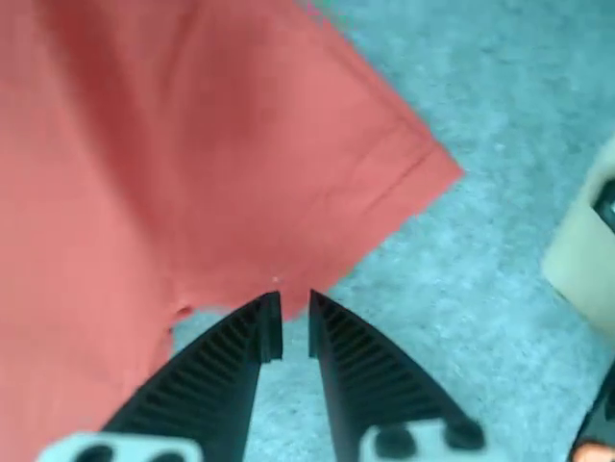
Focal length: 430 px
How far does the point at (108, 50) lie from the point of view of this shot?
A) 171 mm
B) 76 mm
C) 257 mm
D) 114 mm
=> A
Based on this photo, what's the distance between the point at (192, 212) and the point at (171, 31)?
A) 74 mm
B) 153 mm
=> A
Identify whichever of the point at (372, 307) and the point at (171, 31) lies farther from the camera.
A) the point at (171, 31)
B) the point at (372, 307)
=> B
